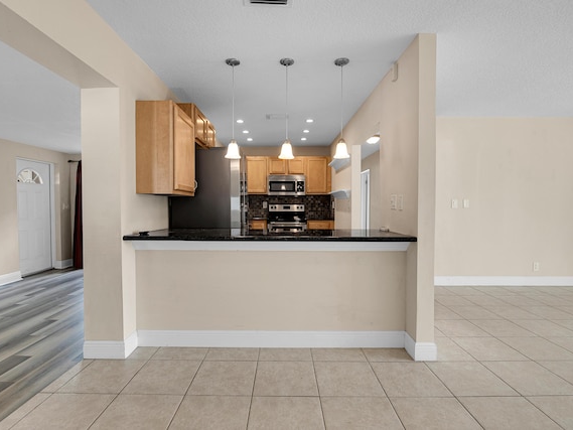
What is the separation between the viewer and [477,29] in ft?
7.38

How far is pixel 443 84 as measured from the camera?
10.6 ft

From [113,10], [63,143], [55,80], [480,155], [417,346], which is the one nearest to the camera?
[113,10]

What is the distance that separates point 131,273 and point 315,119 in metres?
3.14

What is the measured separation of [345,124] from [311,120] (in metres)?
0.54

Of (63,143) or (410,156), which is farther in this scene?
(63,143)

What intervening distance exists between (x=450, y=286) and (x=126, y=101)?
4499 millimetres

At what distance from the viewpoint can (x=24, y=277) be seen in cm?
524

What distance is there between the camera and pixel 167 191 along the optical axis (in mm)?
2560

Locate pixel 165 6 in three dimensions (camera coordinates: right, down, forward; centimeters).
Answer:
(-75, -129, 193)

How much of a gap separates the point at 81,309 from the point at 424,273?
3642 millimetres

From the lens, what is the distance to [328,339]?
256 centimetres

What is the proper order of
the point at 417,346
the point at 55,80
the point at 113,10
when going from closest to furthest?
the point at 113,10 < the point at 417,346 < the point at 55,80

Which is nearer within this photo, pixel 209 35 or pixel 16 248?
pixel 209 35

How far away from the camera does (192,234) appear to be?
2.55 meters

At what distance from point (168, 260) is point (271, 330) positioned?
1.01m

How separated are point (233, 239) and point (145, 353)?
3.74 ft

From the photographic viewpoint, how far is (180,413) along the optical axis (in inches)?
68.4

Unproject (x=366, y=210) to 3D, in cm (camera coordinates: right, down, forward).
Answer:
(158, -8, 636)

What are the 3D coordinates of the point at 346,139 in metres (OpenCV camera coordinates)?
(0.88, -1.11, 4.66)

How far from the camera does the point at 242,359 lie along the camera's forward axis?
236 centimetres

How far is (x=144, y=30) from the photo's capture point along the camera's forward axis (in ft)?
7.12

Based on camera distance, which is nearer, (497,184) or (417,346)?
(417,346)
